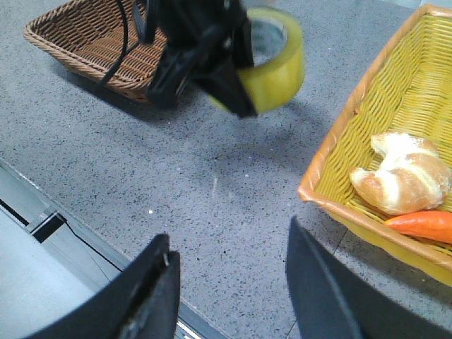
Give me the fingertip distance to the tape at 279,59. Use inches. about 9.5 inches
how far ahead along the gripper direction is the carrot at 424,226
Use inches. about 6.6 inches
how much do we shift the wrist sideways to center the fingers on the carrot at 424,226
Use inches. 6.7 inches to the right
